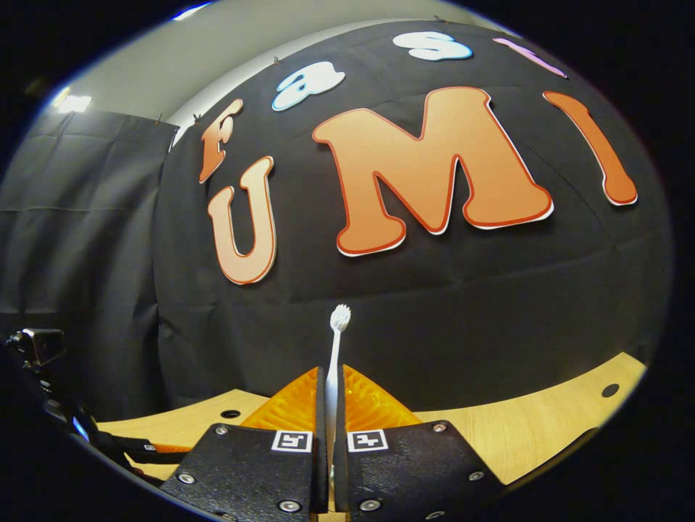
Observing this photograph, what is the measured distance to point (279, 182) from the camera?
0.458 meters

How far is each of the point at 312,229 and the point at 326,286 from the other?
124mm

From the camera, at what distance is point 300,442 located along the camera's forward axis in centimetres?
5.6

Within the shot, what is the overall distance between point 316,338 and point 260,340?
17.1cm

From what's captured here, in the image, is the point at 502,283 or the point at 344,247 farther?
the point at 344,247

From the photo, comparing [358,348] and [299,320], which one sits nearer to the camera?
[358,348]

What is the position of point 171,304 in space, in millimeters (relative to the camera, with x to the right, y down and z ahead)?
(-620, 170, 630)

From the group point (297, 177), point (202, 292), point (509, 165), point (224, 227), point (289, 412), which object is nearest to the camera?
point (289, 412)

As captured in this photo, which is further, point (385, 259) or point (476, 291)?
point (385, 259)

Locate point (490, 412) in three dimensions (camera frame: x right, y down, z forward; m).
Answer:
(0.293, 0.330, 0.289)

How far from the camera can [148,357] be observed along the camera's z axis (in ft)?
1.800

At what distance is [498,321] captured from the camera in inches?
11.78

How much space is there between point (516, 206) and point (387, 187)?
212 millimetres

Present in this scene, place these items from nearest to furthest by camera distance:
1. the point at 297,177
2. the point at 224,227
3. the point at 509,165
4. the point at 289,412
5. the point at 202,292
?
1. the point at 289,412
2. the point at 509,165
3. the point at 297,177
4. the point at 224,227
5. the point at 202,292

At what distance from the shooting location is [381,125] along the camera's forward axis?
34.5 cm

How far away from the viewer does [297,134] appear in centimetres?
43.6

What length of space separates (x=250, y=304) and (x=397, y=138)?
518mm

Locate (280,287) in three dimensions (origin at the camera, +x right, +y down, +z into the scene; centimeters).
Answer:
(-14.1, 6.3, 47.3)

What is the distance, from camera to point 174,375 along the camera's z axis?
0.599 metres

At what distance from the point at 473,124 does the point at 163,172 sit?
3.597ft

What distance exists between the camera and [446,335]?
33.7 centimetres

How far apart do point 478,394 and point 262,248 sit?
568 millimetres

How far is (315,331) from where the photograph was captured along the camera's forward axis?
44.2 centimetres
